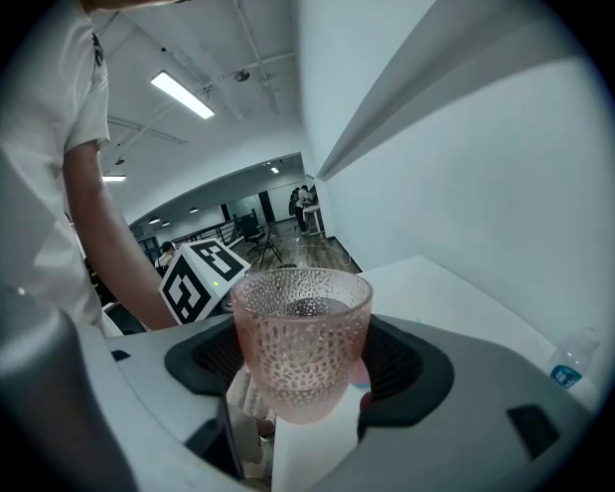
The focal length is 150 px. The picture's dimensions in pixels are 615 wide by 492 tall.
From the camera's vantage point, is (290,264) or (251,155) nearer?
(290,264)

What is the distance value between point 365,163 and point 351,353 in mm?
1245

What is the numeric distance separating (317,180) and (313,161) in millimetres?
448

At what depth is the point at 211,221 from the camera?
4.059 metres

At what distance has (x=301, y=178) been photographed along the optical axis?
4.541 meters

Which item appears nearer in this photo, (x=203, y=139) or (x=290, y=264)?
(x=290, y=264)

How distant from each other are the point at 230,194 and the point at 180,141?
210.8 centimetres

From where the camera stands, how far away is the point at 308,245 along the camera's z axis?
361.7 centimetres

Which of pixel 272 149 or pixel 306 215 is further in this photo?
pixel 306 215

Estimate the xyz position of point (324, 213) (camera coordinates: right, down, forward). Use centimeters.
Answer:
(39.6, -76.6, 343.9)

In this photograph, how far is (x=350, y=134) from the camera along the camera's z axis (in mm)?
894

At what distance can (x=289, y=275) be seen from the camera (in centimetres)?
10.1

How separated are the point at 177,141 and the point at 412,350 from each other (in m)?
4.482

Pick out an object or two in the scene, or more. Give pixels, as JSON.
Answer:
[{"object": "dimpled pink glass cup", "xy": [303, 338]}]

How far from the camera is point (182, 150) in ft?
8.407

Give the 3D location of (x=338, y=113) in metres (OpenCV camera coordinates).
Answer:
(0.210, -0.868, 0.782)

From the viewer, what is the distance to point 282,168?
14.284 feet

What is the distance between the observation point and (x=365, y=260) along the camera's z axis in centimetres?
169.2
